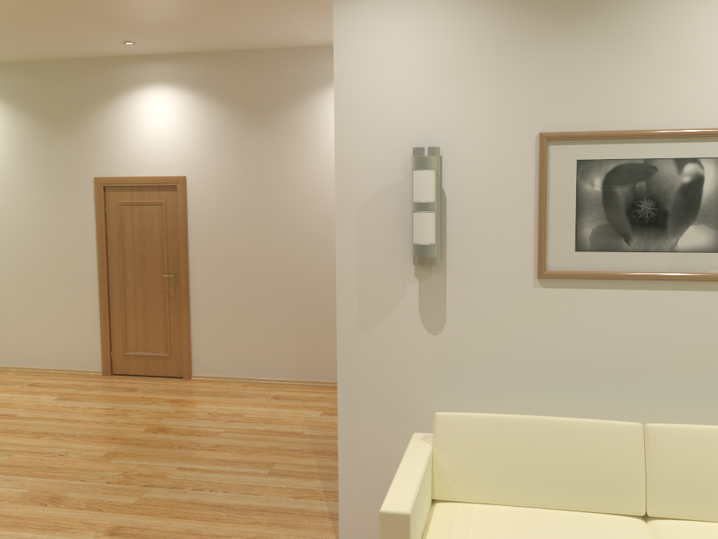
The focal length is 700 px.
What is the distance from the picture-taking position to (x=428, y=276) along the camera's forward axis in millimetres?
3488

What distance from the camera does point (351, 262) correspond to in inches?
140

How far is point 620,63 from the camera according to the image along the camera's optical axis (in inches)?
126

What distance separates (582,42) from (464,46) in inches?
21.5

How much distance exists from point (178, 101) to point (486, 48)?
14.9 feet

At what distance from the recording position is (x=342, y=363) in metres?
3.63

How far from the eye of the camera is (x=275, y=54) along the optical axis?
22.4 ft

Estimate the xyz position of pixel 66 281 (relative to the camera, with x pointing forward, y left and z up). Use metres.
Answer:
(7.58, 3.14, -0.13)

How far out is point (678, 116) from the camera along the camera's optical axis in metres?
3.16

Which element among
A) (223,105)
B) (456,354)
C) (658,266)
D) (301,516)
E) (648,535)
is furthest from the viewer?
(223,105)

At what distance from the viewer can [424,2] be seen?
336 centimetres

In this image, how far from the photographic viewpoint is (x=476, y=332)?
11.4 ft

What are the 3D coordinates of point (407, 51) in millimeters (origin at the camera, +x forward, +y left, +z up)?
(3401, -237, 1066)

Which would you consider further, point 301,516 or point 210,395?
point 210,395

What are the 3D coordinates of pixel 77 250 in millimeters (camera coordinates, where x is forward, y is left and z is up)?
(7522, 3004, 199)

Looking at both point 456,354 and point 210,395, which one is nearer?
point 456,354

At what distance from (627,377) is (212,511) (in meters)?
2.54

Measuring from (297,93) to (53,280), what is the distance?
11.0 feet

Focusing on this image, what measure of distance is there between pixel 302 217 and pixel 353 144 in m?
3.47

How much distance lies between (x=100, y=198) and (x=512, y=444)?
5.67m

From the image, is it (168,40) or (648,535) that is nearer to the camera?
(648,535)

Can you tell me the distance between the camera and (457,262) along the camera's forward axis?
11.3 feet

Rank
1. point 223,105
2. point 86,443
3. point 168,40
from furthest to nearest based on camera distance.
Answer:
point 223,105
point 168,40
point 86,443
